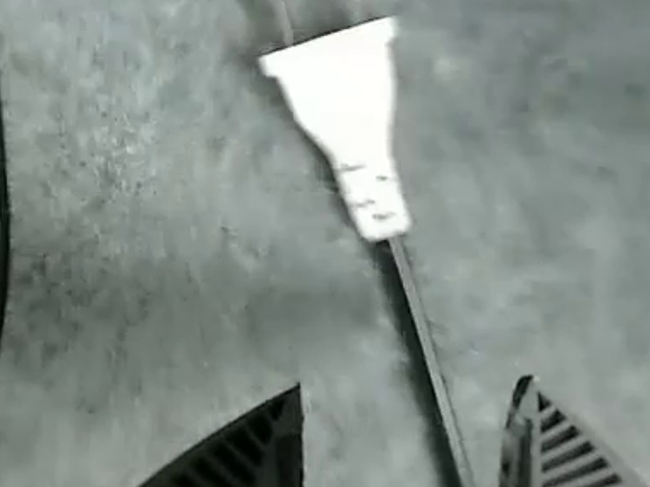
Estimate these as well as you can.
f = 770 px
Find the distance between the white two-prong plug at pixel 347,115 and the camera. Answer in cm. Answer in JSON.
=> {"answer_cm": 14.4}
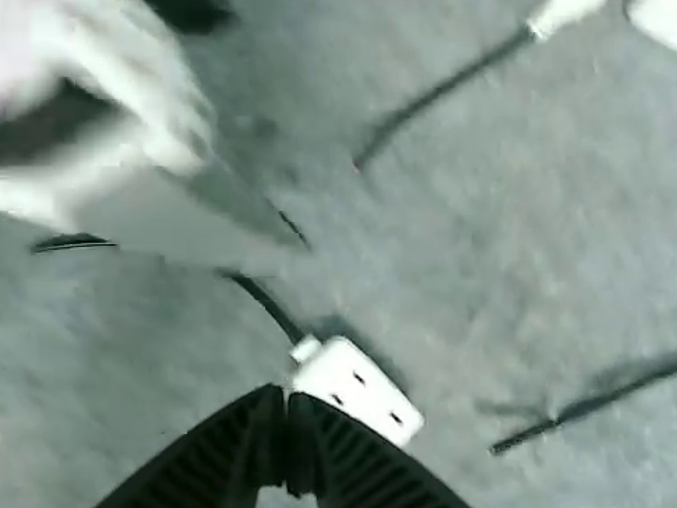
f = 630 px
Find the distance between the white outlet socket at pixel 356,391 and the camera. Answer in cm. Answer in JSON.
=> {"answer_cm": 24.3}
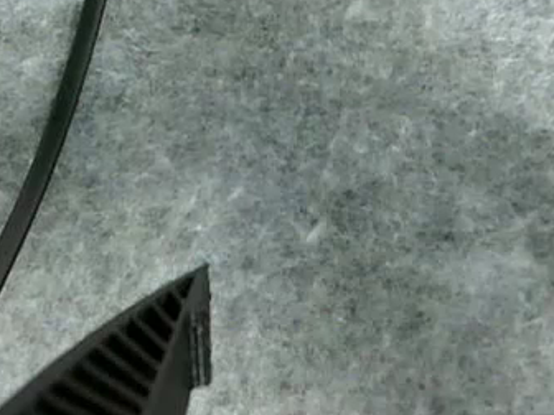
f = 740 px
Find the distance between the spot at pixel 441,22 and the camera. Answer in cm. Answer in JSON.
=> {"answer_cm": 19.0}
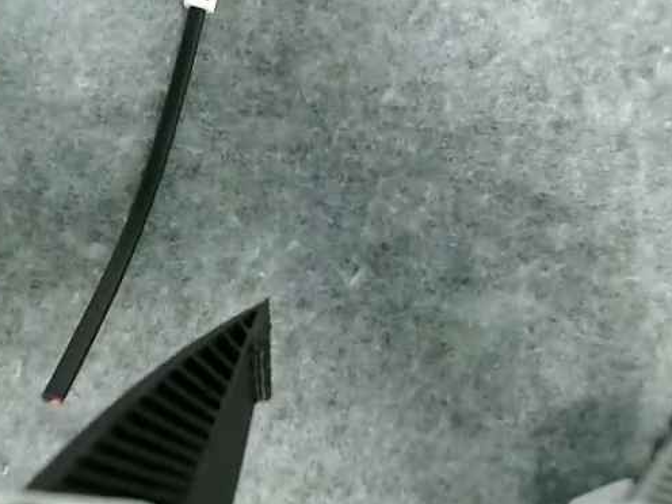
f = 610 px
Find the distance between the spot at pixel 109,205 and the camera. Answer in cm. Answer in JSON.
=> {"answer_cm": 18.7}
